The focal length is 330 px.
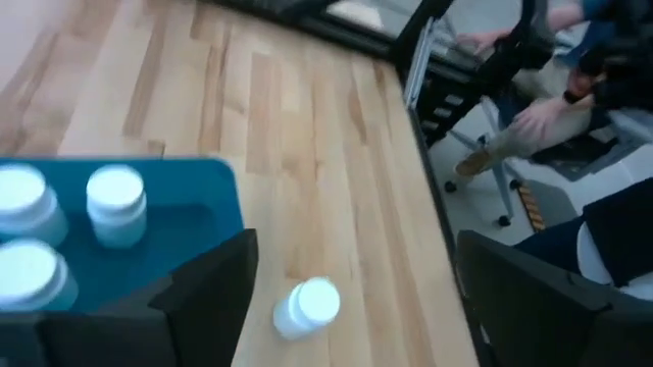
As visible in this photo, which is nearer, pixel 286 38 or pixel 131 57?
pixel 131 57

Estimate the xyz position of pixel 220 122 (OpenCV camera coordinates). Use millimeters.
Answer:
(-133, -79, 406)

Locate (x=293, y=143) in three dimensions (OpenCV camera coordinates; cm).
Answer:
(-4.8, -5.7, 43.7)

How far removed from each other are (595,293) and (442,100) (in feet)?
2.418

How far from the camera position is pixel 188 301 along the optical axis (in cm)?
6.3

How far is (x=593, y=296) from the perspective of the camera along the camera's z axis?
0.063 m

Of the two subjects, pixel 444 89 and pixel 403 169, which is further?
pixel 444 89

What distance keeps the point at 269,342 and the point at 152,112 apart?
10.95 inches

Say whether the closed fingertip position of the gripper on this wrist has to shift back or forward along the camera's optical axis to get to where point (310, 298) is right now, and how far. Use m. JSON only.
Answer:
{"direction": "forward", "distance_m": 0.156}

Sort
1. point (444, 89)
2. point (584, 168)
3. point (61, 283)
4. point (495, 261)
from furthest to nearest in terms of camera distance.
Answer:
point (584, 168) > point (444, 89) > point (61, 283) > point (495, 261)

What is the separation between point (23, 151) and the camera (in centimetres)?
29.7

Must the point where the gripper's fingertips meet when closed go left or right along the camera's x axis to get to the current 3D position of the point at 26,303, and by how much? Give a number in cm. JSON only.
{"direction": "left", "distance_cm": 19.1}

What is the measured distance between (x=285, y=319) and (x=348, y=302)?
90mm

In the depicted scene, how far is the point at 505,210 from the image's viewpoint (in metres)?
1.712

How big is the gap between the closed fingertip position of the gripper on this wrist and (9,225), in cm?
24.9

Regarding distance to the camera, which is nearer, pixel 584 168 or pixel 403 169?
pixel 403 169

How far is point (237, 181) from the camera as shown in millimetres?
373

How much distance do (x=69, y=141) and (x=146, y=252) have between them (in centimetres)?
13.7

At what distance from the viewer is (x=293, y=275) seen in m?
0.343

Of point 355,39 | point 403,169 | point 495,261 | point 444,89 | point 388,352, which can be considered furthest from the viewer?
point 444,89

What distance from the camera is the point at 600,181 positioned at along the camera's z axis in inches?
74.33

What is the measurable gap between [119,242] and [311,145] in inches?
9.92

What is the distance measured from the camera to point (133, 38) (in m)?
0.414

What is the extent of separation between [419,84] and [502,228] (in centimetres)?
130.2

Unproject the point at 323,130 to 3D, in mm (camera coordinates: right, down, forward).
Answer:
(-8, -80, 473)

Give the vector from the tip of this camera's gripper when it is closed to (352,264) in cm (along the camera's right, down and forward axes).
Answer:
(1.6, 7.1, 27.1)

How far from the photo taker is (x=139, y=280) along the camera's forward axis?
0.282m
